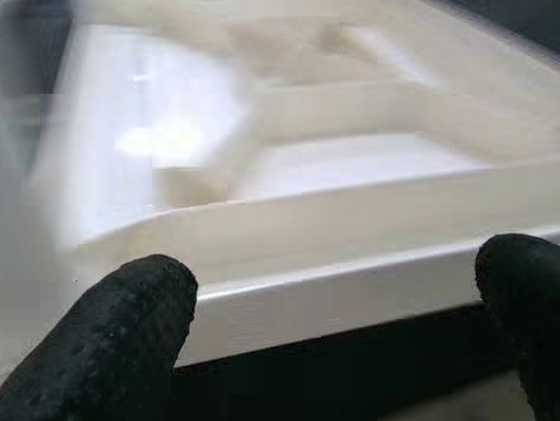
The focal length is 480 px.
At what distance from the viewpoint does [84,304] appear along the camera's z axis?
7.5cm

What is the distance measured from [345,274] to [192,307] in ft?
0.232

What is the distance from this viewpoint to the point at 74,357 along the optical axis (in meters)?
0.064

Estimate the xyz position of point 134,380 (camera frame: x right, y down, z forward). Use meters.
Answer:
(-0.021, 0.025, 0.070)

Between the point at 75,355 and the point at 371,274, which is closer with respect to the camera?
the point at 75,355

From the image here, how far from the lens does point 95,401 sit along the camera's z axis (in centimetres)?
6.1

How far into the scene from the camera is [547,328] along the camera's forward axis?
0.242ft

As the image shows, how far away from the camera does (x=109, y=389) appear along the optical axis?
0.210ft

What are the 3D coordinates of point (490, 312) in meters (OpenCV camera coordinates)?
(0.042, 0.020, 0.093)

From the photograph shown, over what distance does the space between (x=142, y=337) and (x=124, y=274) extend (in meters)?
0.014

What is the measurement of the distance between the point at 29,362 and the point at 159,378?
2.1cm

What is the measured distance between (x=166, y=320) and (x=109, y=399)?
21 millimetres

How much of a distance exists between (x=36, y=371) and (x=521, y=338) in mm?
75

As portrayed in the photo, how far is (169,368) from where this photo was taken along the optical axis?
0.084m

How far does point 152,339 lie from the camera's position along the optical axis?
0.253 ft

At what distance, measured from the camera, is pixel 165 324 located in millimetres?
84

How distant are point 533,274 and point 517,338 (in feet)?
0.038

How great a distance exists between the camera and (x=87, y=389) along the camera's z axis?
0.061 m

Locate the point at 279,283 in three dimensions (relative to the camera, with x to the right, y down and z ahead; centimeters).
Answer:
(0.0, 2.3, 14.9)
